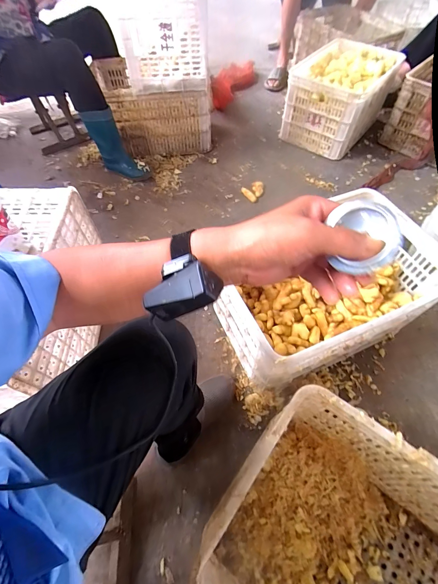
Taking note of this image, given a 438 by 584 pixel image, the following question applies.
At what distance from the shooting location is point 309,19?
5.109 feet

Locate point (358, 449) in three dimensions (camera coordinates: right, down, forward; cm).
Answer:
(27.8, 31.3, 55.6)

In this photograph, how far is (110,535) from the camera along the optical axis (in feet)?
1.926

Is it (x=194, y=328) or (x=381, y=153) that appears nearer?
(x=194, y=328)

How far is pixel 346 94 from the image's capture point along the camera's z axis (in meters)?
1.117

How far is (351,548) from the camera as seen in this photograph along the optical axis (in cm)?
58.1

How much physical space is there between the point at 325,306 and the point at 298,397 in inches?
14.04

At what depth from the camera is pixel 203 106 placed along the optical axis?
120.0 cm

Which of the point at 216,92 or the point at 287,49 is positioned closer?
the point at 216,92

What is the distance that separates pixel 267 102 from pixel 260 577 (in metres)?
1.968

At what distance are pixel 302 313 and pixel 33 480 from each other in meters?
0.649

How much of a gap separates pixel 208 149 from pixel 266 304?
966 mm

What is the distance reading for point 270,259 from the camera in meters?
0.239

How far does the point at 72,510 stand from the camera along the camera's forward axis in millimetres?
314

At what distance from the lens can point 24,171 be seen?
128.9cm

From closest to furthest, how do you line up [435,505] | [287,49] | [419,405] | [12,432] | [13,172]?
1. [12,432]
2. [435,505]
3. [419,405]
4. [13,172]
5. [287,49]

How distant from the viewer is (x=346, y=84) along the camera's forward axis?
118.7cm

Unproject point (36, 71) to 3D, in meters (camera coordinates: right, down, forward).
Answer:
(-0.682, -0.822, 1.041)

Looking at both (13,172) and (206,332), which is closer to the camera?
(206,332)

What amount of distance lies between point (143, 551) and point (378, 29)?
7.642ft

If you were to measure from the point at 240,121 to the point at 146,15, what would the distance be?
0.583m

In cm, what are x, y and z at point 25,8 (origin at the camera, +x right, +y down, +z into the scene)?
(-61.6, -90.1, 88.9)

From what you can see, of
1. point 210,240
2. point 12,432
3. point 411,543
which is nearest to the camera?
point 210,240
